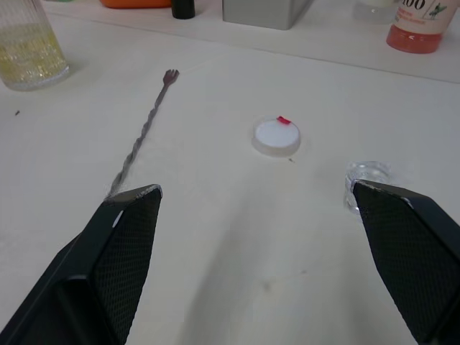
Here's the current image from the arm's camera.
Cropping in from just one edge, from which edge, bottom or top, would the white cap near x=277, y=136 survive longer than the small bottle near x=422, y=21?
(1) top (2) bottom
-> 1
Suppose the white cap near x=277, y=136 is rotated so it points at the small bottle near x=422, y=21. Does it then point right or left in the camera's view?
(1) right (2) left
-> 1
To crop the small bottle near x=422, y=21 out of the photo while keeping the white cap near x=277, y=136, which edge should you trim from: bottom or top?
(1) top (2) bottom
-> 1
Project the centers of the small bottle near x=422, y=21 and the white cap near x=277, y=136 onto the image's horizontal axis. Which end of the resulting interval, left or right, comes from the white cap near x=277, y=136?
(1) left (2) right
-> 1
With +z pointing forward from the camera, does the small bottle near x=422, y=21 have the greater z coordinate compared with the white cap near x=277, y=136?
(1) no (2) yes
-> 2
